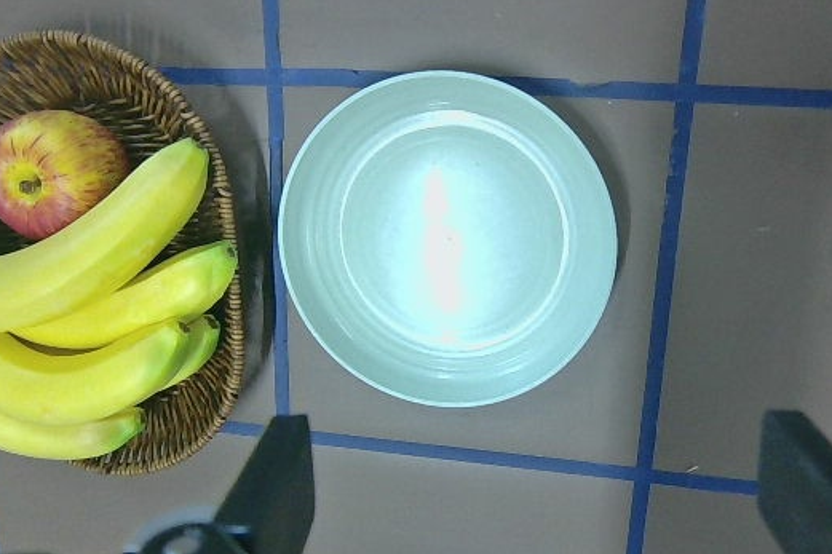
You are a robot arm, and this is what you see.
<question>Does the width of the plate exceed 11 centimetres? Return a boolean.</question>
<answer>True</answer>
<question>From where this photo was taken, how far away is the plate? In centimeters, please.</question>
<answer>44</answer>
